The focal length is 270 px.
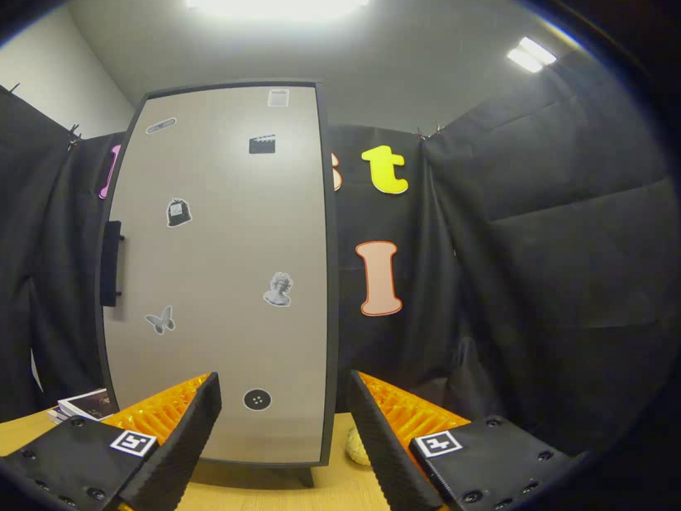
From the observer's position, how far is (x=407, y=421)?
9.1 centimetres

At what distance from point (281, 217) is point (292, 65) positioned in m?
2.291

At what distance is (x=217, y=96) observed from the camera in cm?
39.4

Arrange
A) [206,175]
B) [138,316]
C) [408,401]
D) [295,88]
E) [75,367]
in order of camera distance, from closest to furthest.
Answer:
1. [408,401]
2. [138,316]
3. [206,175]
4. [295,88]
5. [75,367]

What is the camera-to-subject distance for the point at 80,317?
2.076 ft

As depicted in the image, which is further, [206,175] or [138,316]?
[206,175]

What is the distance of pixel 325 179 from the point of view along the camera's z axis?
1.283ft

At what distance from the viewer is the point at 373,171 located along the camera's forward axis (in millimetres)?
1079

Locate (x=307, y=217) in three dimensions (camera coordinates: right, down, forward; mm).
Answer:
(-48, -64, 378)

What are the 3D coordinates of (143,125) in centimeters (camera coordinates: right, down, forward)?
(-37.2, -31.0, 35.3)

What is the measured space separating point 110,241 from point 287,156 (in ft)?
1.080

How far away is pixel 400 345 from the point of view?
3.234 ft

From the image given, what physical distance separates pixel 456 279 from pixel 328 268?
0.561 meters

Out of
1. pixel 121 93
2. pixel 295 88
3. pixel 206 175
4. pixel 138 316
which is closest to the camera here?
pixel 138 316

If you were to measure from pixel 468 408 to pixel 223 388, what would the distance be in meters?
0.688

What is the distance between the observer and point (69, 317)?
0.601 metres

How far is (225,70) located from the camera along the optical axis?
1606 millimetres

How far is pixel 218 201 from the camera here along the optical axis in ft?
1.174

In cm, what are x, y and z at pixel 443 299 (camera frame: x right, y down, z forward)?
(34.0, 15.6, 79.9)

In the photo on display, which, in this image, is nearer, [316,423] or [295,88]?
[316,423]

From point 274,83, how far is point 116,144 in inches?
40.55

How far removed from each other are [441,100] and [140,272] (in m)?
2.905

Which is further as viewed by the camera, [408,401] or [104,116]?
[104,116]
